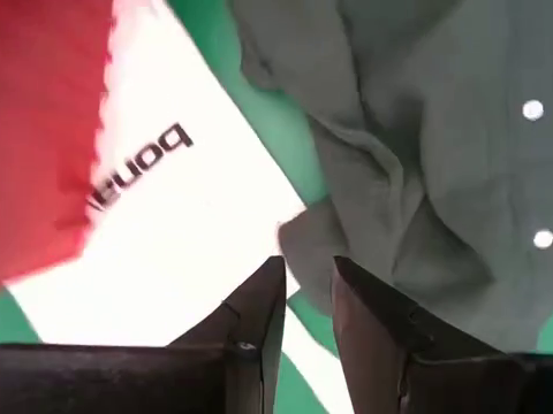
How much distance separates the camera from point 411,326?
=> About 2.6 in.
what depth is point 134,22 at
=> About 13.2 in from the camera.
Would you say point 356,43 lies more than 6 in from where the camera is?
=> Yes.
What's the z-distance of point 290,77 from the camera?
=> Around 11.6 in.
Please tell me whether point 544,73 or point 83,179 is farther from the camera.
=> I think point 83,179.
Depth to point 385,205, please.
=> I'd estimate 11.1 in.
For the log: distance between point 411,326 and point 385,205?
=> Roughly 8.9 in in a straight line.
